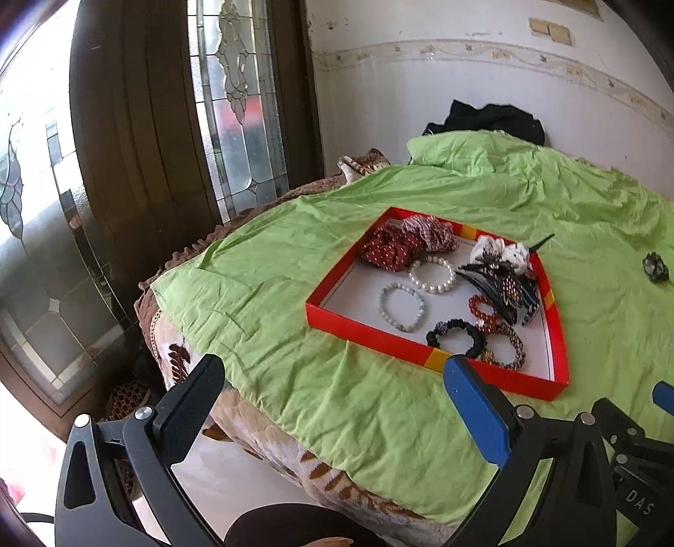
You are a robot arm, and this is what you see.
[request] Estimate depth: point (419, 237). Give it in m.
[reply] 0.324 meters
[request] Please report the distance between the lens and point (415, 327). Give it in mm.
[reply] 242 millimeters
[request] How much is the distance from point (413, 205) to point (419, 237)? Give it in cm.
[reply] 23.0 centimeters
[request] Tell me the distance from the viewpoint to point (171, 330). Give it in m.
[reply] 0.325 meters
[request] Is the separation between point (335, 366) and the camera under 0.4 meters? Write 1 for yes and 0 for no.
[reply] 1
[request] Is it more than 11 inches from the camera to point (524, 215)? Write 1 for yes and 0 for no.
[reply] 1
